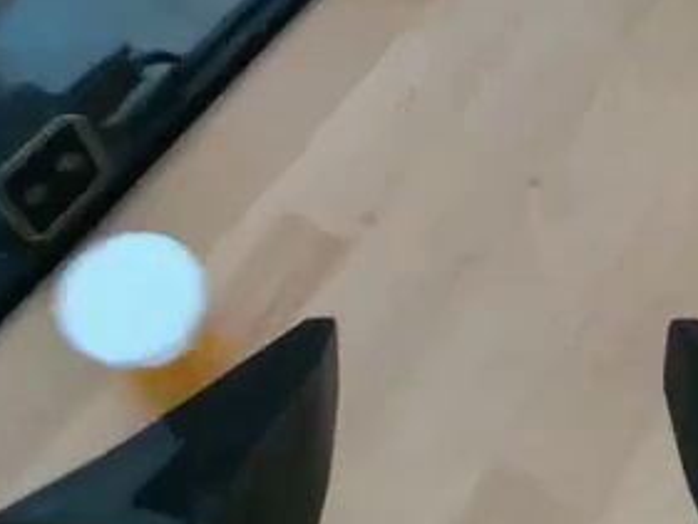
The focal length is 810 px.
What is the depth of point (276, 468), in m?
0.082
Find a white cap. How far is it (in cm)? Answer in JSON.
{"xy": [135, 286], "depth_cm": 25.5}
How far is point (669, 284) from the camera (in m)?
0.340
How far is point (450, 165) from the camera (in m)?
0.362
